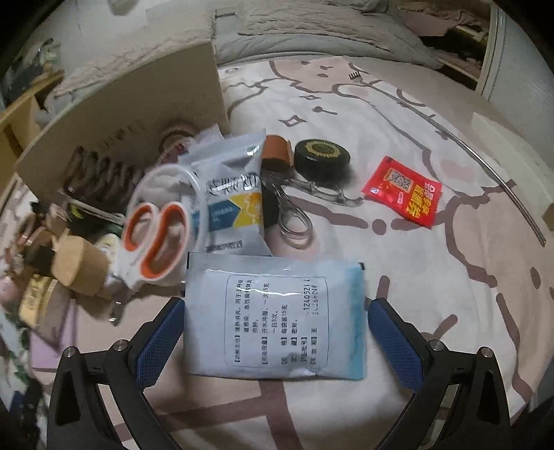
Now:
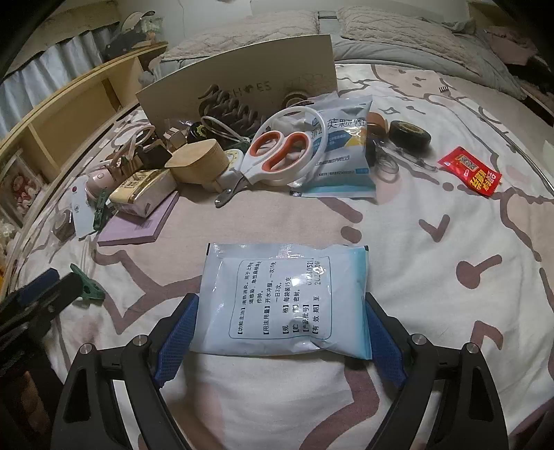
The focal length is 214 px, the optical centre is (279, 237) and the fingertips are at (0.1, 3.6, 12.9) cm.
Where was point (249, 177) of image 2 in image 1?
[130, 285]
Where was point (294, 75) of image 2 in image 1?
[172, 102]
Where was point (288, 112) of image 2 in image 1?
[159, 172]
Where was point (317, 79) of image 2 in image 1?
[199, 103]
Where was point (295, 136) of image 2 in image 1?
[170, 211]
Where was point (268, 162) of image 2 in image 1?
[146, 260]
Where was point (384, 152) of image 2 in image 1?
[290, 201]
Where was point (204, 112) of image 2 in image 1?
[70, 191]
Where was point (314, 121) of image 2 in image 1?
[190, 183]
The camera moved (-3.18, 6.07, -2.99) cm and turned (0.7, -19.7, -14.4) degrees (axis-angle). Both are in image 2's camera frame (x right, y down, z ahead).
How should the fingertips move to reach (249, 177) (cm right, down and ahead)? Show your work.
Same point in image 1: (130, 285)
Lens distortion: large, but it has little effect on this depth
With the camera's turn undone = (130, 285) rotated by (-0.7, 19.7, 14.4) degrees = (214, 256)
Parallax in y = 256 − 177 = 79 px
Pixels from centre = 256 − 237 = 19 px
Depth = (focal length × move down − pixels from centre × move ahead) ÷ parallax = (214 × 6.07 − 19 × (-2.99)) ÷ 79 = (1298.98 − (-56.81)) ÷ 79 = 1355.79 ÷ 79 = 17.2 cm
Right of the camera ≈ -2.5 cm
Down from the camera ≈ -5.1 cm
Offset = (right, down, depth) − fingertips = (-2.5, -5.1, 17.2) − (0.1, 3.6, 12.9) = (-2.6, -8.7, 4.3) cm
If I closed now, would that point be between the fingertips? no
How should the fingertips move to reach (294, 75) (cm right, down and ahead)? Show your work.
Same point in image 1: (172, 102)
Lens distortion: too large to triangulate
Depth by eye ≈ 21.3 cm
Right of the camera ≈ 1.9 cm
Down from the camera ≈ -20.6 cm
Offset = (right, down, depth) − fingertips = (1.9, -20.6, 21.3) − (0.1, 3.6, 12.9) = (1.8, -24.2, 8.4) cm
If I closed now, would that point be between the fingertips? no
